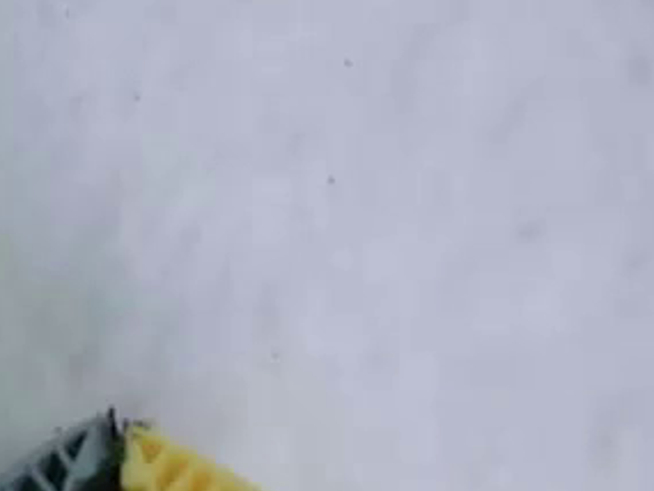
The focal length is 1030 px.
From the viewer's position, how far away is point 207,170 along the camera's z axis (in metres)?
0.15

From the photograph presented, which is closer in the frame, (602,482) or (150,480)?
(150,480)

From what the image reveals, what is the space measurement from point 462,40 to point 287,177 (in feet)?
0.11

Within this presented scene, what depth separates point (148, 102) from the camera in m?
0.15

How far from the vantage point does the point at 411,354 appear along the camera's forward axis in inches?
5.74

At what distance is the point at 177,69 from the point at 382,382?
54mm

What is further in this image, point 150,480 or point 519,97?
point 519,97

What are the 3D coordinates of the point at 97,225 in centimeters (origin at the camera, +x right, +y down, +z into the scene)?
(-3.3, -0.3, 14.7)

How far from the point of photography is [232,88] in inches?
6.00

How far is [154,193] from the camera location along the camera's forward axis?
149 millimetres

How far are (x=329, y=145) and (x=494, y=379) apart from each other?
0.04 meters

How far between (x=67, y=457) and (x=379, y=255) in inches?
2.11

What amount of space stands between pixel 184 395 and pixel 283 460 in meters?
0.02

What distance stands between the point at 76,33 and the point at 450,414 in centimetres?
7.8

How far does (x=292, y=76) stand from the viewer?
15.3cm

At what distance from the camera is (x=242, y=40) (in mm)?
154

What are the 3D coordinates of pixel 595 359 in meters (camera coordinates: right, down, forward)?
(0.036, 0.015, 0.147)

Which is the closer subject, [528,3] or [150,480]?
[150,480]

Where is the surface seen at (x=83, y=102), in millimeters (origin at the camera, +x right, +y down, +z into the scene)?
(-36, -21, 151)

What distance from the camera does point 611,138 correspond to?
153 mm

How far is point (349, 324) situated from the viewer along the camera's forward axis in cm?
14.6
